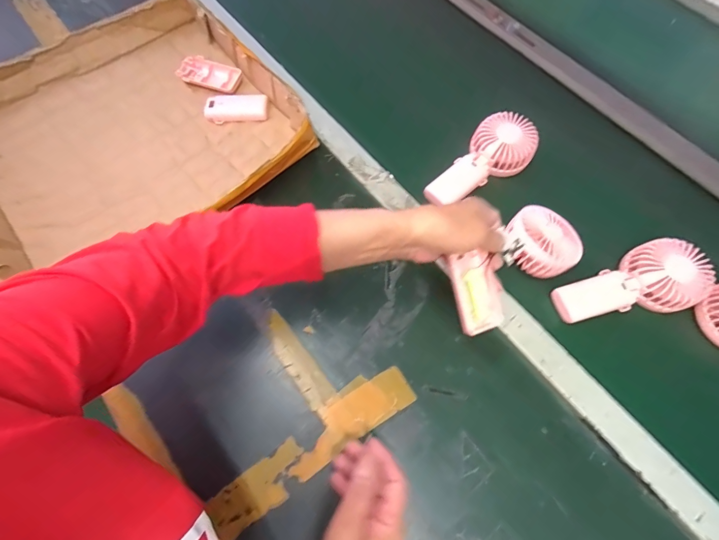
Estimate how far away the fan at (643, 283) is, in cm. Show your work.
Edges: (556, 312), (709, 260)
Actual span ≈ 19.6 cm
Span in pixels = √((709 - 556)² + (312 - 260)²) = 162 px
Focal length ≈ 350 px
Distance from the camera = focal length · actual span / span in pixels = 350 · 19.6 / 162 = 42.3 cm
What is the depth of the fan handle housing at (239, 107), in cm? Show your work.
Edges: (203, 110), (267, 108)
Actual span ≈ 9.7 cm
Span in pixels = √((267 - 203)² + (110 - 108)²) = 64 px
Distance from the camera = focal length · actual span / span in pixels = 350 · 9.7 / 64 = 53.0 cm
